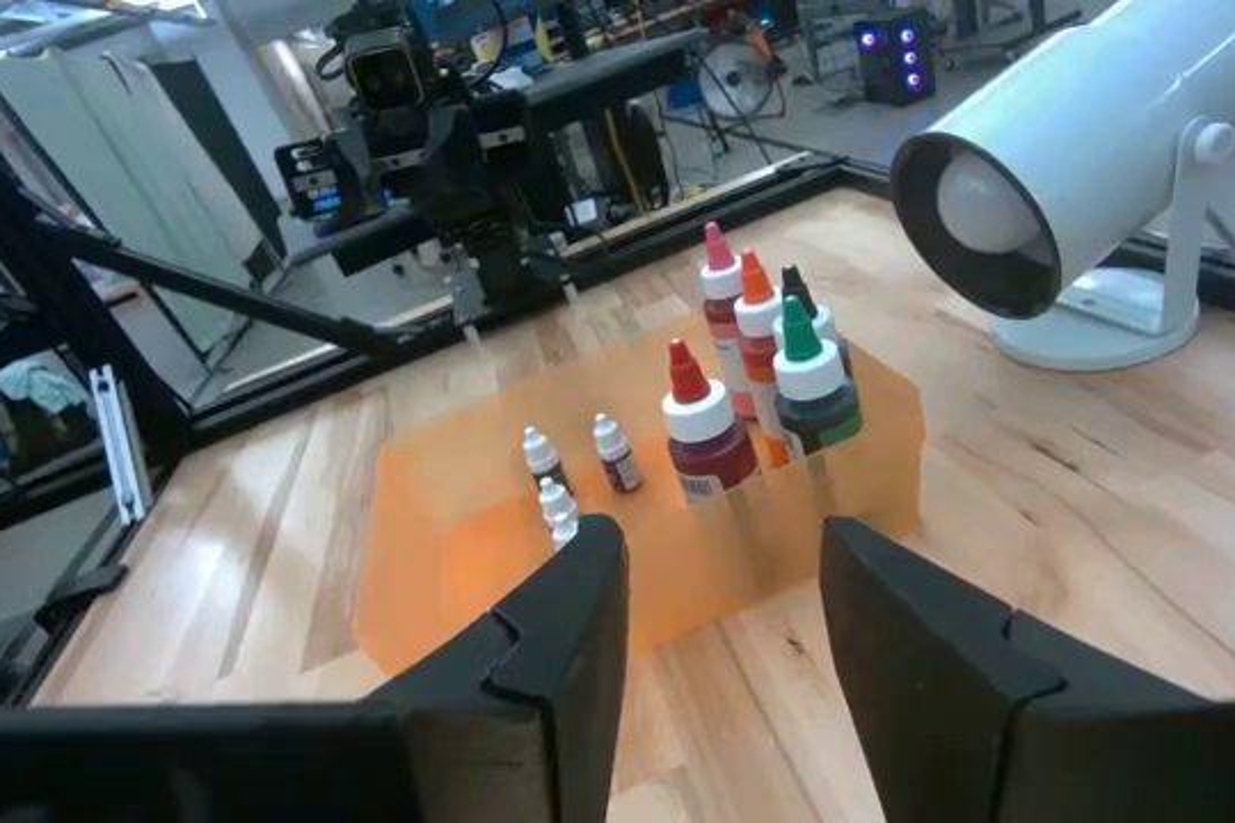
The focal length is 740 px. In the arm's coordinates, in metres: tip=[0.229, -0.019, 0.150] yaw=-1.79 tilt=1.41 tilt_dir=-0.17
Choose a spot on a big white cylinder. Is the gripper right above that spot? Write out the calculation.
Big white cylinder: at (1080, 115)
Spot straight below the gripper: below the image
Error right in the image ≈ 0.177 m
Error up in the image ≈ 0.265 m
Image right, in the arm's axes = (cos(yaw), sin(yaw)) = (cos(-1.79), sin(-1.79)) = (-0.217, -0.976)
Image up, in the arm's axes = (-sin(yaw), cos(yaw)) = (0.976, -0.217)
Move = error right × image right + error up × image up = 0.177 × (-0.217, -0.976) + 0.265 × (0.976, -0.217) = (0.220, -0.230) m
Target = tip + move = (0.229, -0.019) + (0.220, -0.230) = (0.449, -0.249) m
Distance to move = √(0.220² + (-0.230)²) = 0.318 m
Lined up (within 0.02 m)? 0.318 ≥ 0.02, so no
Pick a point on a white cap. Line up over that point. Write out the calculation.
White cap: at (813, 378)
Spot straight below the gripper: below the image
Error right in the image ≈ 0.032 m
Error up in the image ≈ 0.177 m
Image right, in the arm's axes = (cos(yaw), sin(yaw)) = (cos(-1.79), sin(-1.79)) = (-0.217, -0.976)
Image up, in the arm's axes = (-sin(yaw), cos(yaw)) = (0.976, -0.217)
Move = error right × image right + error up × image up = 0.032 × (-0.217, -0.976) + 0.177 × (0.976, -0.217) = (0.166, -0.070) m
Target = tip + move = (0.229, -0.019) + (0.166, -0.070) = (0.395, -0.089) m
Distance to move = √(0.166² + (-0.070)²) = 0.180 m
Already lined up (within 0.02 m)? 0.180 ≥ 0.02, so no
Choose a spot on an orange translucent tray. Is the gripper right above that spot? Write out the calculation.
Orange translucent tray: at (726, 549)
Spot straight below the gripper: below the image
Error right in the image ≈ -0.017 m
Error up in the image ≈ 0.151 m
Image right, in the arm's axes = (cos(yaw), sin(yaw)) = (cos(-1.79), sin(-1.79)) = (-0.217, -0.976)
Image up, in the arm's axes = (-sin(yaw), cos(yaw)) = (0.976, -0.217)
Move = error right × image right + error up × image up = -0.017 × (-0.217, -0.976) + 0.151 × (0.976, -0.217) = (0.151, -0.016) m
Target = tip + move = (0.229, -0.019) + (0.151, -0.016) = (0.380, -0.035) m
Distance to move = √(0.151² + (-0.016)²) = 0.152 m
Lined up (within 0.02 m)? 0.152 ≥ 0.02, so no
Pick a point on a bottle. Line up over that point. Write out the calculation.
Bottle: at (714, 458)
Spot straight below the gripper: below the image
Error right in the image ≈ -0.013 m
Error up in the image ≈ 0.163 m
Image right, in the arm's axes = (cos(yaw), sin(yaw)) = (cos(-1.79), sin(-1.79)) = (-0.217, -0.976)
Image up, in the arm's axes = (-sin(yaw), cos(yaw)) = (0.976, -0.217)
Move = error right × image right + error up × image up = -0.013 × (-0.217, -0.976) + 0.163 × (0.976, -0.217) = (0.162, -0.023) m
Target = tip + move = (0.229, -0.019) + (0.162, -0.023) = (0.391, -0.042) m
Distance to move = √(0.162² + (-0.023)²) = 0.164 m
Already lined up (within 0.02 m)? 0.164 ≥ 0.02, so no
